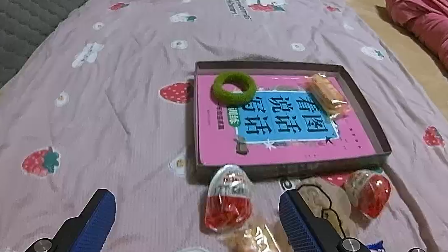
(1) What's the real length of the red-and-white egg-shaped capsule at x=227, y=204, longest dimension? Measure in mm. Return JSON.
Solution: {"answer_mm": 78}
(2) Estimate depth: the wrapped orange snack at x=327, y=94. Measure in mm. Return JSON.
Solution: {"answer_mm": 408}
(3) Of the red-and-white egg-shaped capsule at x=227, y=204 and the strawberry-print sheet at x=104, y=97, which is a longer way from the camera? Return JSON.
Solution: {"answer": "strawberry-print sheet"}
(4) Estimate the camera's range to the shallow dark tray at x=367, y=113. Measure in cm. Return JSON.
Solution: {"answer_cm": 38.6}
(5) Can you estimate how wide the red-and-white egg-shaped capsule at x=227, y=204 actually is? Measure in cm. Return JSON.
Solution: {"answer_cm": 5.1}
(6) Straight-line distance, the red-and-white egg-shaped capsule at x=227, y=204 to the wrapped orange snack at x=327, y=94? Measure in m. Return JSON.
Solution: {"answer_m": 0.276}
